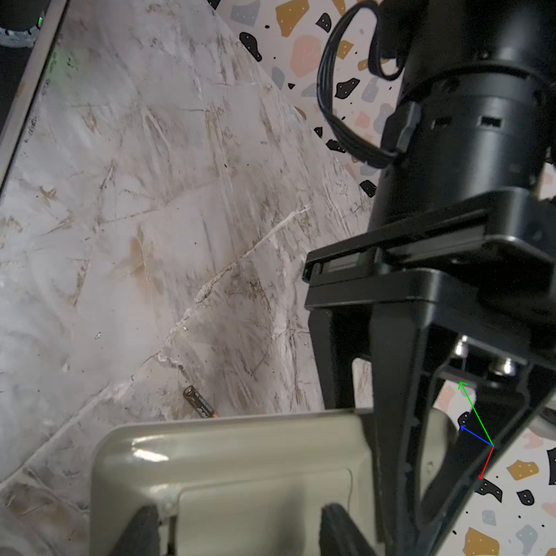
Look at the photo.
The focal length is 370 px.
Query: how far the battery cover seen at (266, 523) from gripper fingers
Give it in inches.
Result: approximately 0.6 inches
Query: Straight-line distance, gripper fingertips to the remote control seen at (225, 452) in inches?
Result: approximately 0.7 inches
